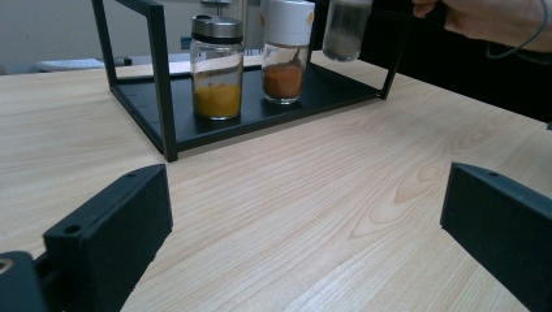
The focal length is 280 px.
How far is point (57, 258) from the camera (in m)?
0.055
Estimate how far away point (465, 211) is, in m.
0.091
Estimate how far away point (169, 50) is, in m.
1.592
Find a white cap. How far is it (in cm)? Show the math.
Position in the image: (290, 16)
Edges: (266, 22), (311, 22)
Size in the image = 311 − 266 = 45 px
Physical size ≈ 6.5 cm
Distance = focal length × physical size ÷ size in the image = 280 × 6.5 ÷ 45 = 40.4 cm
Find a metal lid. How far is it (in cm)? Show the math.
Position in the image: (211, 27)
Edges: (191, 27), (241, 29)
Size in the image = √((241 − 191)² + (29 − 27)²) = 50 px
Physical size ≈ 5.7 cm
Distance = focal length × physical size ÷ size in the image = 280 × 5.7 ÷ 50 = 31.9 cm
